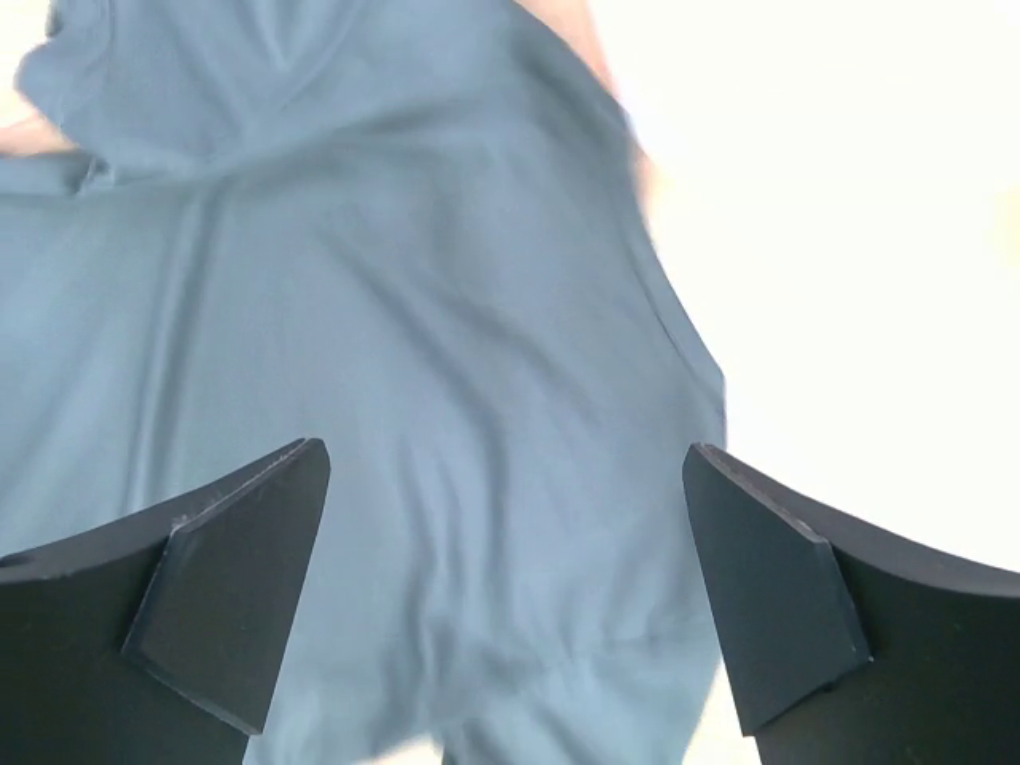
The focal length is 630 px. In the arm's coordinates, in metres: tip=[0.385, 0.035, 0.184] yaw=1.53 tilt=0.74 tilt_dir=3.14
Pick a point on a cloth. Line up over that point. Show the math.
Cloth: at (345, 222)
Where the gripper would land: (516, 370)
Gap right in the picture ≈ -0.086 m
Gap up in the picture ≈ 0.074 m
Picture right, in the arm's axes = (cos(yaw), sin(yaw)) = (cos(1.53), sin(1.53)) = (0.041, 0.999)
Picture up, in the arm's axes = (-sin(yaw), cos(yaw)) = (-0.999, 0.041)
Move = gap right × picture right + gap up × picture up = -0.086 × (0.041, 0.999) + 0.074 × (-0.999, 0.041) = (-0.077, -0.083) m
New position = tip + move = (0.385, 0.035) + (-0.077, -0.083) = (0.308, -0.048) m
Distance to move = √((-0.077)² + (-0.083)²) = 0.113 m
Lined up before moving (within 0.02 m)? 0.113 ≥ 0.02, so no
